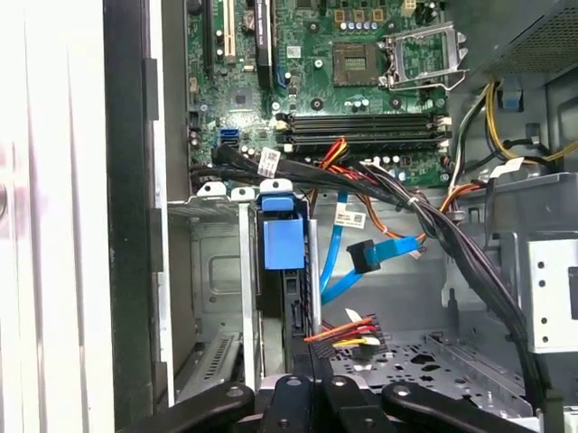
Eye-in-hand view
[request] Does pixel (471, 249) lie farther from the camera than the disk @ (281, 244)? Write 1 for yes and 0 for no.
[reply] 1
